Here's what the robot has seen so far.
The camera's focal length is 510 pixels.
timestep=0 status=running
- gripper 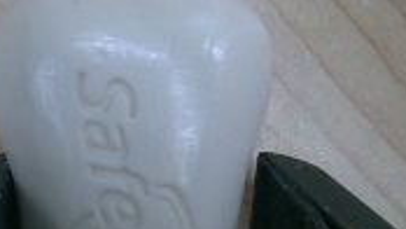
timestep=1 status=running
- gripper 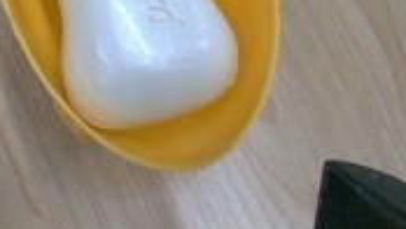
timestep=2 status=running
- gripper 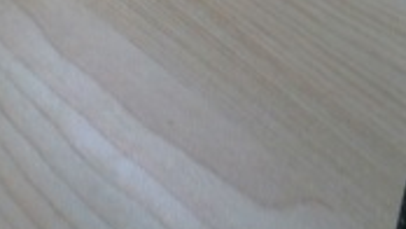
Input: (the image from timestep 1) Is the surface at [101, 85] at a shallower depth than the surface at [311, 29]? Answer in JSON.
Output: {"estimate": true}
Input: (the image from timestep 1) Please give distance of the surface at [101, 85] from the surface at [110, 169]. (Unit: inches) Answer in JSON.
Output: {"estimate_in": 2.3}
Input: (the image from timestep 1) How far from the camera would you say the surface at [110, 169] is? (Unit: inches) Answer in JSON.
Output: {"estimate_in": 7.3}
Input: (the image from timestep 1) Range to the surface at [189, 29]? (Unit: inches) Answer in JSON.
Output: {"estimate_in": 5.6}
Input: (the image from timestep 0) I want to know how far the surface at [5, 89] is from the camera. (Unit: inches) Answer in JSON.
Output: {"estimate_in": 2.8}
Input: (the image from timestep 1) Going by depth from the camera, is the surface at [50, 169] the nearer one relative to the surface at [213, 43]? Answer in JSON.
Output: {"estimate": false}
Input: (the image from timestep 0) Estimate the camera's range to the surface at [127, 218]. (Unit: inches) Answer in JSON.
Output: {"estimate_in": 2.7}
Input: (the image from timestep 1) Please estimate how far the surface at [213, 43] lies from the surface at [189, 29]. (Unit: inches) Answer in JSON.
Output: {"estimate_in": 0.3}
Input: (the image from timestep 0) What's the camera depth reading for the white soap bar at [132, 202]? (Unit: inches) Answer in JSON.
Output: {"estimate_in": 2.7}
